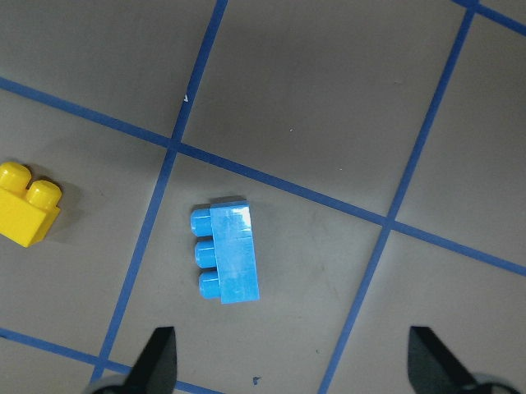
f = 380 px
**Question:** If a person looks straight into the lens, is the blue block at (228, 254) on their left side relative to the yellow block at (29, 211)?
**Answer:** yes

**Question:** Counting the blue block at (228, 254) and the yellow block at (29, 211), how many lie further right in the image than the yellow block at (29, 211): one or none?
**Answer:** one

